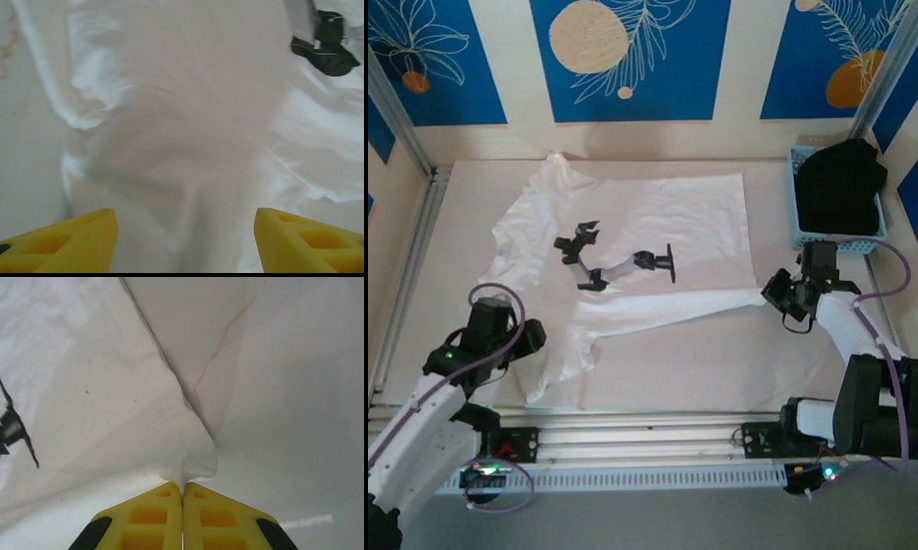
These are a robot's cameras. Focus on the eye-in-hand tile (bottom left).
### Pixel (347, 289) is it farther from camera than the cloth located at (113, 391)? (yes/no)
No

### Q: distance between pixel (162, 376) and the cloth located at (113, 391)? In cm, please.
5 cm

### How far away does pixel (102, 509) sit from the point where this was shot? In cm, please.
21 cm

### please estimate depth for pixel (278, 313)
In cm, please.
12 cm

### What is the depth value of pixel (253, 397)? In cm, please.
13 cm

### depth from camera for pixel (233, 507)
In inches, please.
3 in

